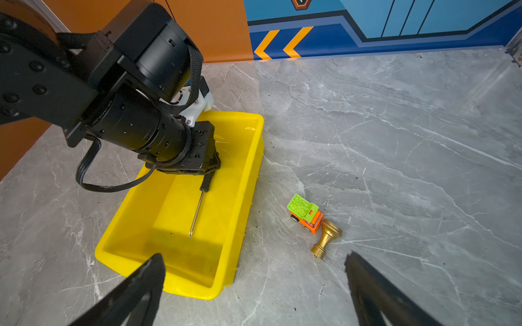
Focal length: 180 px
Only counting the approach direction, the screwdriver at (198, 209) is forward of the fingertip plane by 18.0 centimetres.
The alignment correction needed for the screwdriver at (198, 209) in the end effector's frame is 10.1 centimetres to the left and 12.0 centimetres down.
